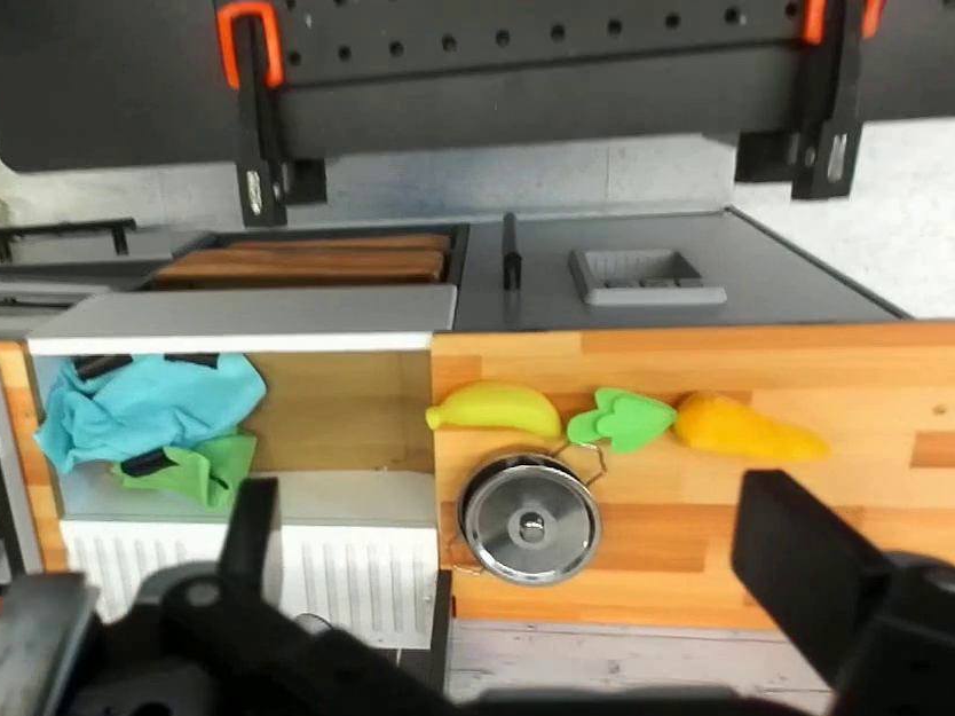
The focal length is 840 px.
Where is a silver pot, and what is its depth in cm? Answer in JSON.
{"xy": [530, 522], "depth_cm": 62.0}
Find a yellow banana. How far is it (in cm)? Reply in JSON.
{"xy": [499, 404], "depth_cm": 60.2}
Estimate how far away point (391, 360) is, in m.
0.73
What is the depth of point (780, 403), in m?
0.59
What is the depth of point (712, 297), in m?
0.66
